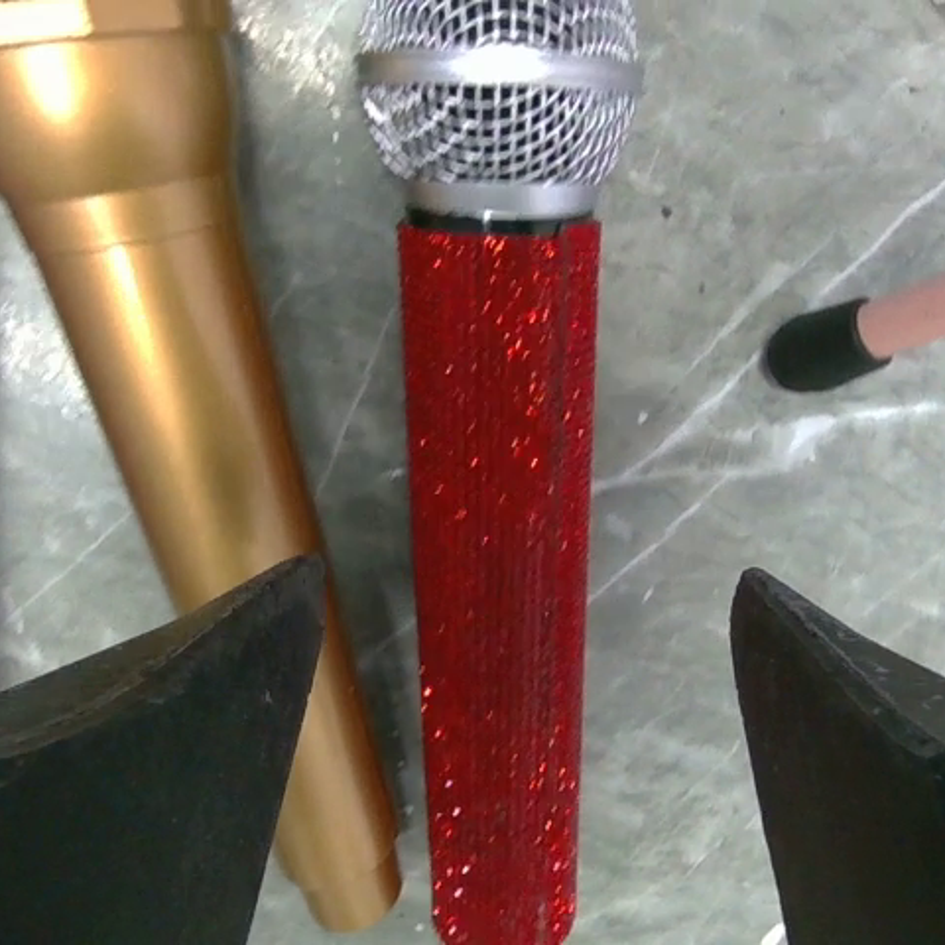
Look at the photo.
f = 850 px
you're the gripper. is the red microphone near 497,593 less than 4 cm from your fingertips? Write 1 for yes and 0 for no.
1
